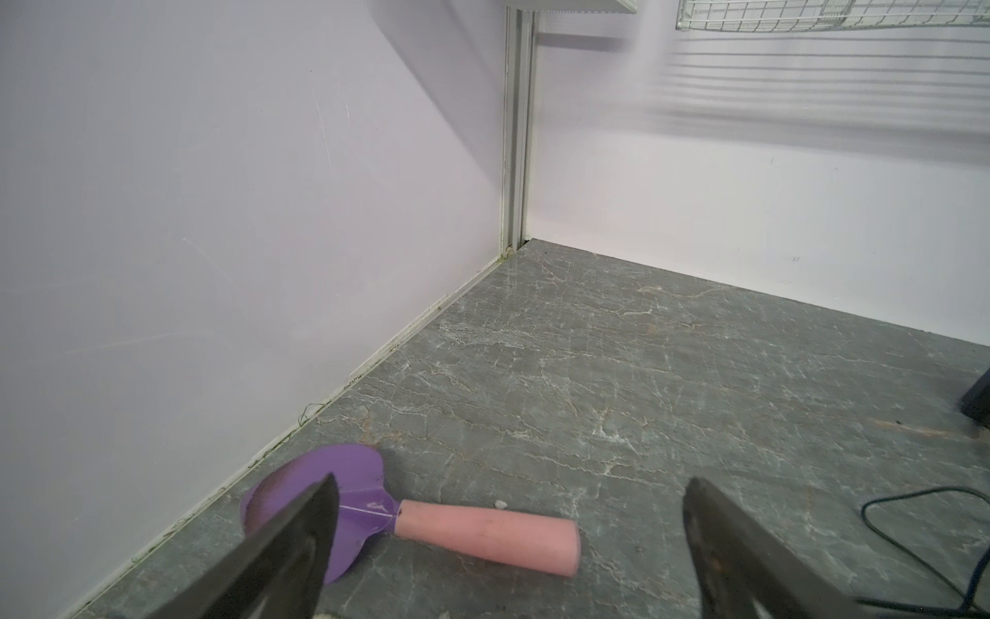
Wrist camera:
The end effector reaches the pink handle at [488, 538] with its fingertips after moving 0.006 metres to the left, 0.102 metres down and 0.054 metres forward.
